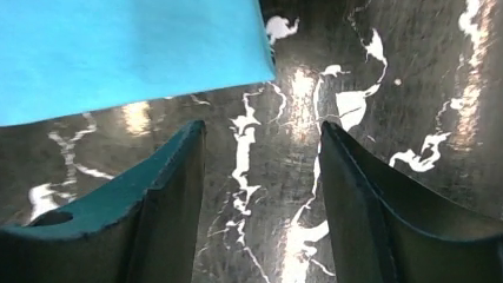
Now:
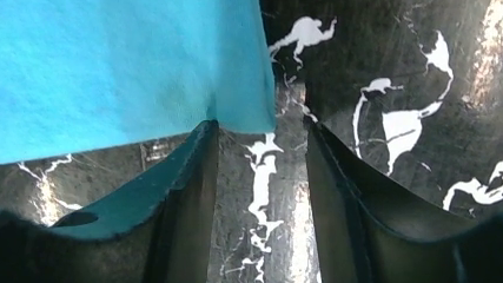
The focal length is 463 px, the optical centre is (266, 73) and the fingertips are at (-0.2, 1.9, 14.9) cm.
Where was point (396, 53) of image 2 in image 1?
[343, 45]
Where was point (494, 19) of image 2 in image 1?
[413, 20]
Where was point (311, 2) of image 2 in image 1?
[280, 6]
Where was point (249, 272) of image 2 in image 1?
[232, 234]
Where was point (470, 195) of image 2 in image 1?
[407, 163]
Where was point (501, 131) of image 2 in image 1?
[426, 109]
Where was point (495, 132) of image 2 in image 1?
[422, 110]
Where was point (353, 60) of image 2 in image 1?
[312, 50]
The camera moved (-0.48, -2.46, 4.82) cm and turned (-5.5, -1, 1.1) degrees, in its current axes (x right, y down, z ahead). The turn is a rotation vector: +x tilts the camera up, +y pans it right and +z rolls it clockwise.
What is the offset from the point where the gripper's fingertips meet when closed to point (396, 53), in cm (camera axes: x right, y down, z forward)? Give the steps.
Same point in image 1: (343, 45)
Lens distortion: small
With the camera's turn undone = (343, 45) rotated by (5.5, 1, -1.1) degrees = (351, -2)
Disparity in y = -2 − 53 = -55 px
Pixels from centre = -2 − 73 = -75 px
Depth = (focal length × move down − pixels from centre × move ahead) ÷ disparity = (463 × (-2.46) − (-75) × 4.82) ÷ (-55) = (-1138.98 − (-361.5)) ÷ (-55) = -777.48 ÷ (-55) = 14.1 cm
Right of the camera = (x − centre x) × depth ÷ focal length = (396 − 266) × 14.1 ÷ 463 = 4.0 cm
Down from the camera = (y − centre y) × depth ÷ focal length = (53 − 73) × 14.1 ÷ 463 = -0.6 cm
From the fingertips = (right, down, depth) − fingertips = (4.0, -0.6, 14.1) − (-0.2, 1.9, 14.9) = (4.2, -2.5, -0.8) cm
If I closed now, would that point be between the fingertips? no
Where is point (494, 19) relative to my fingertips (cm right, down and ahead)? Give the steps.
Same point in image 1: (413, 20)
Lens distortion: small
With the camera's turn undone = (413, 20) rotated by (5.5, 1, -1.1) degrees = (423, -29)
Disparity in x = 423 − 494 = -71 px
Pixels from centre = 423 − 266 = 157 px
Depth = (focal length × move right − pixels from centre × move ahead) ÷ disparity = (463 × (-0.48) − 157 × 4.82) ÷ (-71) = (-222.24 − 756.74) ÷ (-71) = -978.98 ÷ (-71) = 13.8 cm
Right of the camera = (x − centre x) × depth ÷ focal length = (494 − 266) × 13.8 ÷ 463 = 6.8 cm
Down from the camera = (y − centre y) × depth ÷ focal length = (19 − 73) × 13.8 ÷ 463 = -1.6 cm
From the fingertips = (right, down, depth) − fingertips = (6.8, -1.6, 13.8) − (-0.2, 1.9, 14.9) = (7.0, -3.5, -1.1) cm
If I closed now, would that point be between the fingertips? no
